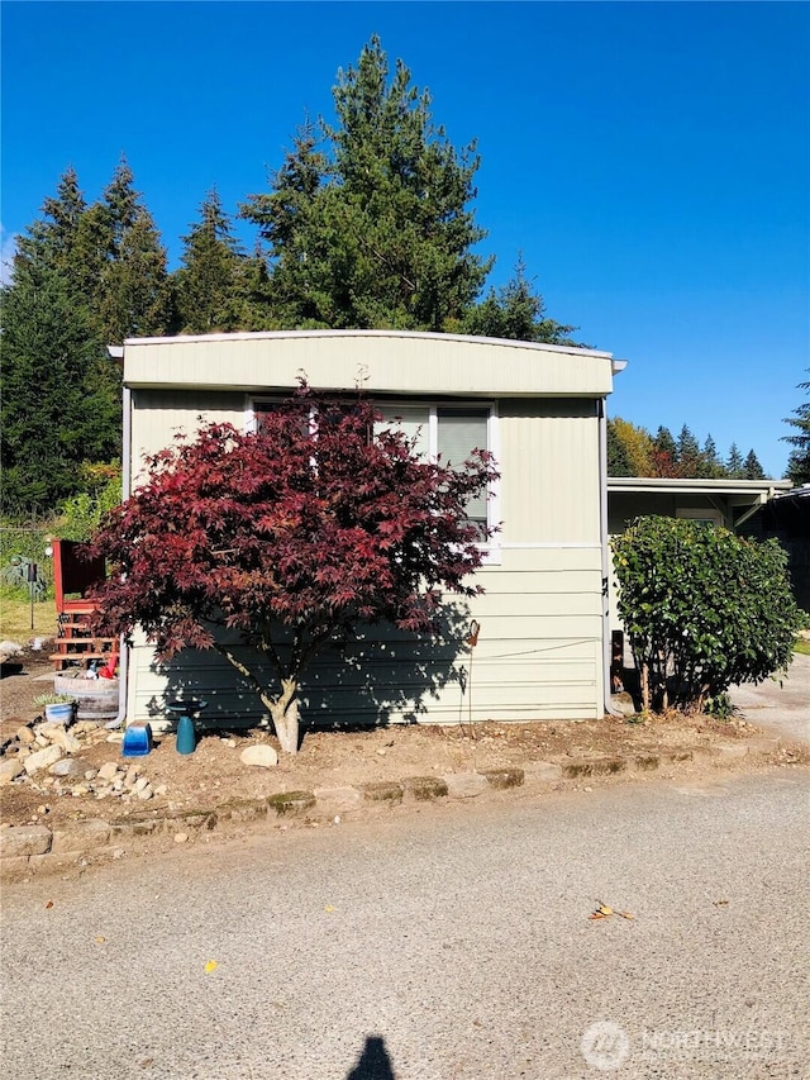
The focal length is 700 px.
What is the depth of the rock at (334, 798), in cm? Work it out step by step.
Opposite edges: (315, 803), (361, 798)
Real span ≈ 29.2 cm
Apparent span = sqrt((361 - 315)^2 + (803 - 798)^2) = 46 px
Distance = focal length * real span / apparent span = 700 * 29.2 / 46 = 444.3 cm
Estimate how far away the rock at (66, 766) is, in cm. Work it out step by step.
Opposite edges: (49, 770), (88, 765)
Real span ≈ 27.1 cm
Apparent span = sqrt((88 - 49)^2 + (770 - 765)^2) = 39 px
Distance = focal length * real span / apparent span = 700 * 27.1 / 39 = 486.4 cm
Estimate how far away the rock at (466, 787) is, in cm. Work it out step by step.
Opposite edges: (447, 787), (488, 783)
Real span ≈ 28.2 cm
Apparent span = sqrt((488 - 447)^2 + (787 - 783)^2) = 41 px
Distance = focal length * real span / apparent span = 700 * 28.2 / 41 = 481.5 cm
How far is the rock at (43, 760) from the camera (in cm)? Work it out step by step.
Opposite edges: (24, 768), (62, 750)
Real span ≈ 29.8 cm
Apparent span = sqrt((62 - 24)^2 + (768 - 750)^2) = 42 px
Distance = focal length * real span / apparent span = 700 * 29.8 / 42 = 496.7 cm
